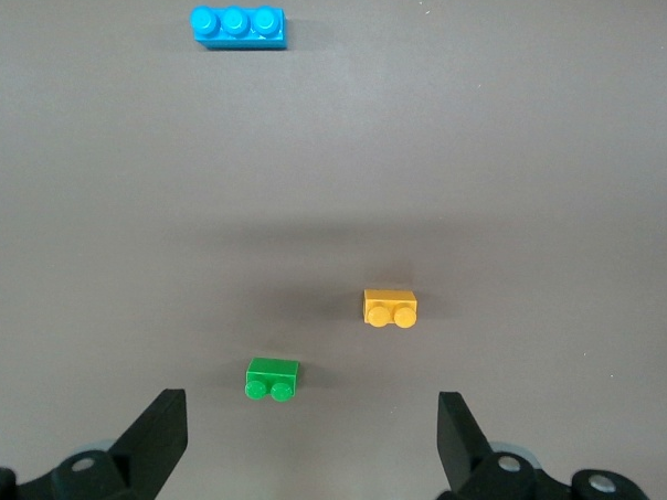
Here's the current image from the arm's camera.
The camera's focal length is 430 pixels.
Expressed in the hand's own frame, the displacement to the block @ (221, 28) is one hundred seventeen millimetres to the left, two hundred sixty millimetres up and three hundred ten millimetres forward.
Aligning the TCP with the green two-stud brick requires a shift to the left.
The remaining forward travel before the fingers are even with the green two-stud brick is three hundred sixty-six millimetres.
